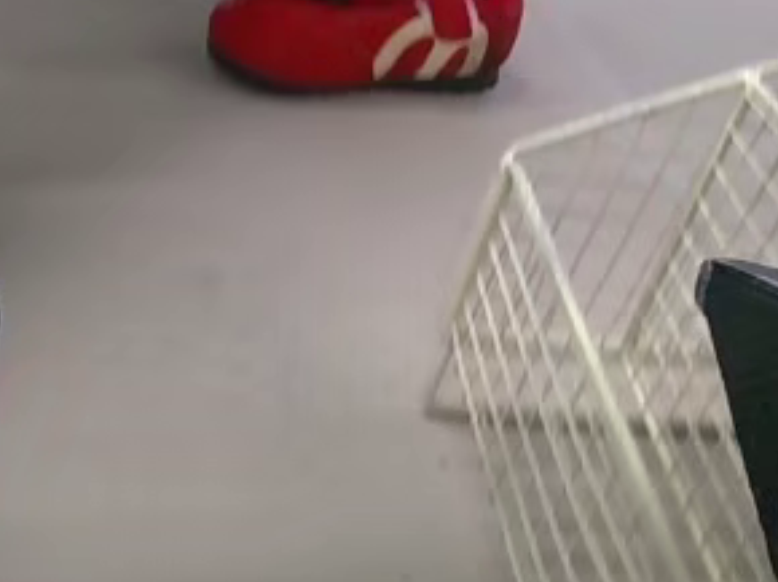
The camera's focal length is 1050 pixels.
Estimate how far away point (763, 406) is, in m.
0.091
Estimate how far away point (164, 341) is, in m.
0.359
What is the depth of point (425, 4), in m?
0.494
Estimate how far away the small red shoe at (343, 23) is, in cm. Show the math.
Physical size ≈ 14.7 cm
Endpoints: (210, 26), (518, 20)
Apparent size = √((518 - 210)² + (26 - 20)²) = 308 px
Distance from the camera = focal length · physical size / apparent size = 1050 · 14.7 / 308 = 50.1 cm
